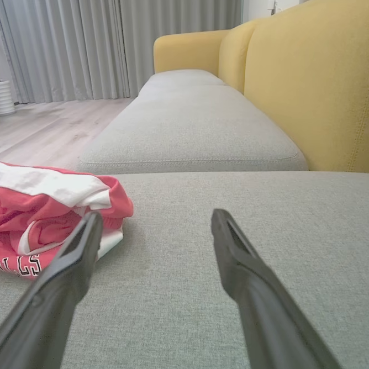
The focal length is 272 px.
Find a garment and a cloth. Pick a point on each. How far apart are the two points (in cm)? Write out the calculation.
Garment: at (31, 220), depth ≈ 25.0 cm
Cloth: at (53, 216), depth ≈ 24.3 cm
Offset in the image plane ≈ 2.4 cm
Depth offset = 25.0 - 24.3 = 0.7 cm
Distance = √(offset in the image plane² + depth offset²) = √(2.4² + 0.7²) = 2.5 cm
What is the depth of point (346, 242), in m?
0.263
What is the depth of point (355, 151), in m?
0.532
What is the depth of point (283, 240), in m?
0.269
